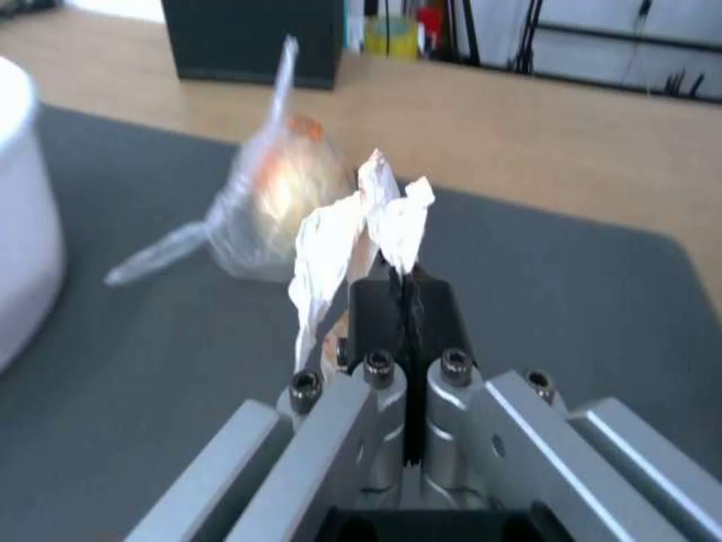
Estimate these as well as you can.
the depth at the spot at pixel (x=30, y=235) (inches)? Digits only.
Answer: 8.8
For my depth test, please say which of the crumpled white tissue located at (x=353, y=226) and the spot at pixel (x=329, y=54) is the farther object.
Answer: spot at pixel (x=329, y=54)
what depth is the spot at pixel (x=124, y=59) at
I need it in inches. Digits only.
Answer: 20.3
